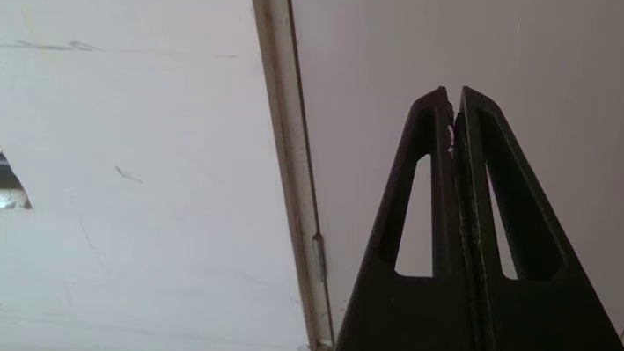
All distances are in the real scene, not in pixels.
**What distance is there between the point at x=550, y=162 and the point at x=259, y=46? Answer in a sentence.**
The distance of the point at x=550, y=162 from the point at x=259, y=46 is about 40.2 centimeters.

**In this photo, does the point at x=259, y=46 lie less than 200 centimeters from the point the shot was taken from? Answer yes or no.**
Yes

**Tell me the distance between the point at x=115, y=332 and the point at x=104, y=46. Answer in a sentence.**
The distance of the point at x=115, y=332 from the point at x=104, y=46 is about 66.8 centimeters.

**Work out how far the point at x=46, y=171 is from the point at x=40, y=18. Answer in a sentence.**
The real-world distance between the point at x=46, y=171 and the point at x=40, y=18 is approximately 27.1 centimeters.

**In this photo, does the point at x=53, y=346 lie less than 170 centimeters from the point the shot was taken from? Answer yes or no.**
Yes

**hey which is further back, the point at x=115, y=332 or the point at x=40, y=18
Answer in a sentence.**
Comparing how far the point at x=115, y=332 and the point at x=40, y=18 are from the camera, the farther is the point at x=115, y=332.

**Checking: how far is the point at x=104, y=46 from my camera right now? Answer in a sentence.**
The camera is separated from the point at x=104, y=46 by 73.9 centimeters.

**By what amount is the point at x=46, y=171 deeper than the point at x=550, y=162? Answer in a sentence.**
The point at x=46, y=171 sits deeper in the scene than the point at x=550, y=162, by 19.6 centimeters.

